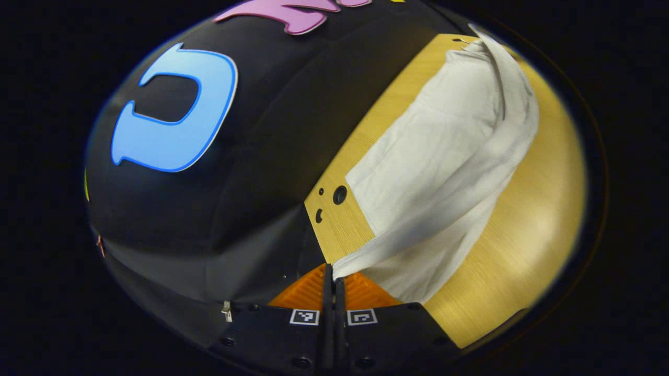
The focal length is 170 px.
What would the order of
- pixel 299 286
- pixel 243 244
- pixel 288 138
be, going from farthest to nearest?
pixel 243 244
pixel 288 138
pixel 299 286

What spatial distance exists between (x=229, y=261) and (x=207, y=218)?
174 millimetres

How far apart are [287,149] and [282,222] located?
9.97 inches

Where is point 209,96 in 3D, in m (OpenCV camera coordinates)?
(-0.205, -0.177, 0.173)

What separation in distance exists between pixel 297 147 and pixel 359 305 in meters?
0.350

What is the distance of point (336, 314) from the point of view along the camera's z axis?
66 mm

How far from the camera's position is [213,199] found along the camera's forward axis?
0.311 m

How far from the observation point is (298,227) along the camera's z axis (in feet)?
1.661

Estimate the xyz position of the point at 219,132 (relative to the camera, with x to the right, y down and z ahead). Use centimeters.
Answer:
(-20.7, -12.0, 23.4)

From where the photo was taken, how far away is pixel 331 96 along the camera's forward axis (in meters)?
0.302

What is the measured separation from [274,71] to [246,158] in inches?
7.96

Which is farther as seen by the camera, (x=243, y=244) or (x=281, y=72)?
(x=243, y=244)

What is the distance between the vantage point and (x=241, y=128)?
0.839 feet

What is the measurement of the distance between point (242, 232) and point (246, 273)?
15.6 centimetres

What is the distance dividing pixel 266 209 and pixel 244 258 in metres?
0.194

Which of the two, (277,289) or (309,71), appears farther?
(277,289)

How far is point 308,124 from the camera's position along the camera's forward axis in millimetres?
327

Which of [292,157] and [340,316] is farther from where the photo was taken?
[292,157]

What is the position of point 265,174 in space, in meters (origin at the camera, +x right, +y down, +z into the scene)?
(-0.156, -0.042, 0.357)

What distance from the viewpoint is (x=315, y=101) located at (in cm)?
29.5

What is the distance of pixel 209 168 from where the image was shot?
0.868 feet

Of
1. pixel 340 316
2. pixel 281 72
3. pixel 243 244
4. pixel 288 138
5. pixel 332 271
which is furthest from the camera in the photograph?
pixel 243 244

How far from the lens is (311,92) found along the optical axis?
276 mm
